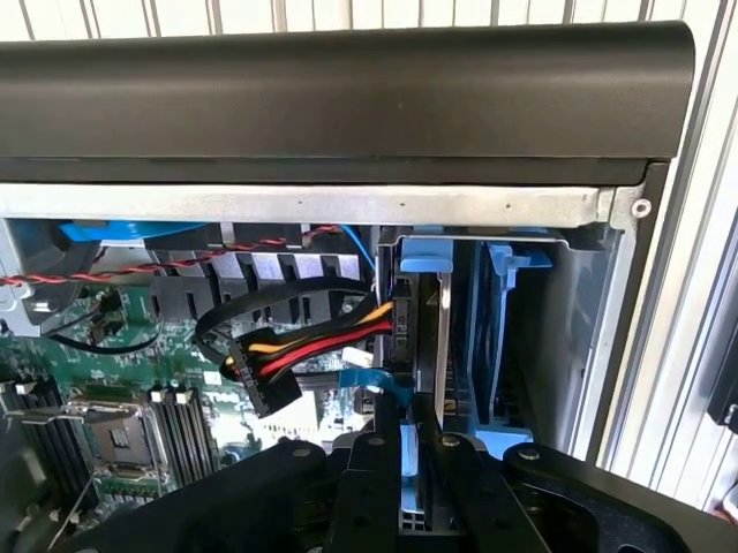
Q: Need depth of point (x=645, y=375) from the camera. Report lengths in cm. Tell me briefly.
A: Estimated at 32.8 cm.
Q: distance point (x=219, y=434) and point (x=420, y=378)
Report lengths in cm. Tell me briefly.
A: Close to 26.6 cm.
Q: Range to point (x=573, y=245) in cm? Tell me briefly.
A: Roughly 13.6 cm.
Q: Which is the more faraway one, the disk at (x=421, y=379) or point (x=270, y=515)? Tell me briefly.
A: The disk at (x=421, y=379), I'd say.
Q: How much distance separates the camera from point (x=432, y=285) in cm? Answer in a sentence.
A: The depth is 15.2 cm.
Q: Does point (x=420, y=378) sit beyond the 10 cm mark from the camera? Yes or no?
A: Yes
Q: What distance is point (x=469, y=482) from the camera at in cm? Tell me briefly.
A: 8.9 cm from the camera.
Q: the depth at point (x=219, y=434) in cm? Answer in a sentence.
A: That's 37.2 cm.
